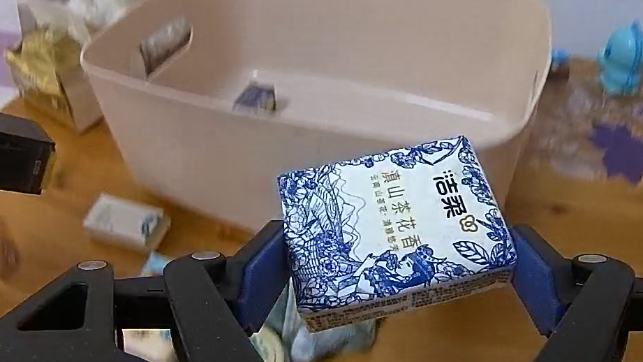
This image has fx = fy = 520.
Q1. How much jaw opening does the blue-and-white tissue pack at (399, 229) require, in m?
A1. About 0.056 meters, judging by the image.

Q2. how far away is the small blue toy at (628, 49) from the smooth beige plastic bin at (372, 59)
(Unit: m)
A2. 0.238 meters

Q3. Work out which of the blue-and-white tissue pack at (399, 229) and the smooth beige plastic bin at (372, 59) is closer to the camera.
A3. The blue-and-white tissue pack, it seems.

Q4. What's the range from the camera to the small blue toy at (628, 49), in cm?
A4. The depth is 45.5 centimeters.

